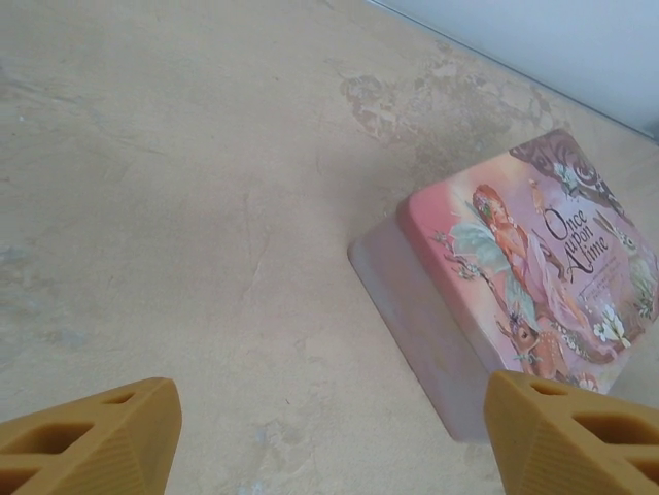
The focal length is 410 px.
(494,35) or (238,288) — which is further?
(494,35)

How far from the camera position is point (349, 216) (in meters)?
0.34

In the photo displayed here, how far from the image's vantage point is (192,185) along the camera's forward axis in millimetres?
286

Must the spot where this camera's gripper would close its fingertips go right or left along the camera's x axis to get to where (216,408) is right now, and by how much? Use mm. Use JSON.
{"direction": "left", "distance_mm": 67}

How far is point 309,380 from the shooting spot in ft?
0.89

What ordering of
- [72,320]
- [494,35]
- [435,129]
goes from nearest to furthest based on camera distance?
[72,320], [435,129], [494,35]

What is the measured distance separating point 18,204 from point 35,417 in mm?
211

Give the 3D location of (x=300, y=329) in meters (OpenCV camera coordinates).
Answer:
(-0.018, 0.057, 0.280)

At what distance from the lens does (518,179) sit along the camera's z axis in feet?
1.03

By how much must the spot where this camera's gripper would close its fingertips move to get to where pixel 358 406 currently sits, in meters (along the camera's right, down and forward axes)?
(0.021, 0.075, 0.185)

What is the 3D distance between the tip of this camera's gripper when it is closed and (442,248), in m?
0.17

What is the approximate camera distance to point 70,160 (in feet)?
0.84

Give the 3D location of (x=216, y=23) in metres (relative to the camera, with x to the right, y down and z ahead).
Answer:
(-0.096, -0.198, 0.354)

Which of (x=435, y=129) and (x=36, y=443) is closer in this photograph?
(x=36, y=443)

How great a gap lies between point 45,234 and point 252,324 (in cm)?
13.3

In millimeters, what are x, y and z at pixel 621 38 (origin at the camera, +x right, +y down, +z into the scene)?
(447, -315, 605)

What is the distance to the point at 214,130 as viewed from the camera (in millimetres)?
311

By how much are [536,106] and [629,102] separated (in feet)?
0.98

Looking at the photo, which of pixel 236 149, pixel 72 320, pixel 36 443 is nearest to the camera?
pixel 36 443

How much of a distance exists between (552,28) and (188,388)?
2.222 ft

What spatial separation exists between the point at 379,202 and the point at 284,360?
0.16 m

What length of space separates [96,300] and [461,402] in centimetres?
24.5

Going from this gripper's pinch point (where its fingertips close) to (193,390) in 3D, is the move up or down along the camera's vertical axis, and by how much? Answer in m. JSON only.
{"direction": "down", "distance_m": 0.049}

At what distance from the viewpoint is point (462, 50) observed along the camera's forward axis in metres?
0.52

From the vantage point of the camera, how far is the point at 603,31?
0.59m

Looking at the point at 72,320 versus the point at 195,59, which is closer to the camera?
the point at 72,320

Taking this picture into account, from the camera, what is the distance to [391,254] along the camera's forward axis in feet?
0.90
